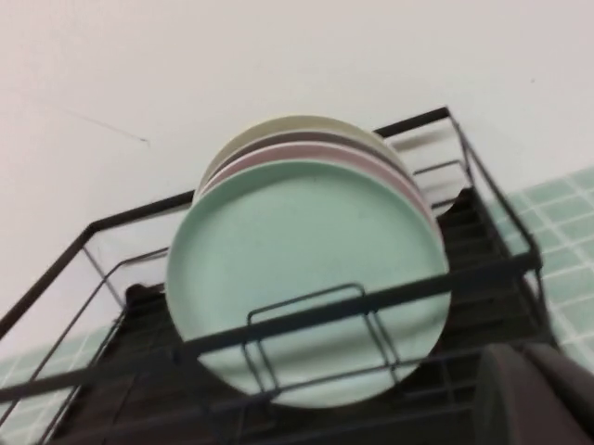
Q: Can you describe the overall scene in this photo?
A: Several round plates in pastel colours are held in a black wire rack, with a pale green one at the front. Behind them is a plain whitish wall with pale green tiles lower down. A dark, blurry shape fills the bottom right corner.
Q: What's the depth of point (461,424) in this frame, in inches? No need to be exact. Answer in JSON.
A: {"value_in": 14}
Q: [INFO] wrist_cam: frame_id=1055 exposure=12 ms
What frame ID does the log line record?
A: The log line records frame ID 1055.
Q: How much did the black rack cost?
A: The photo can't tell us that
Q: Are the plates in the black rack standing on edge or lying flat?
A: Standing on edge
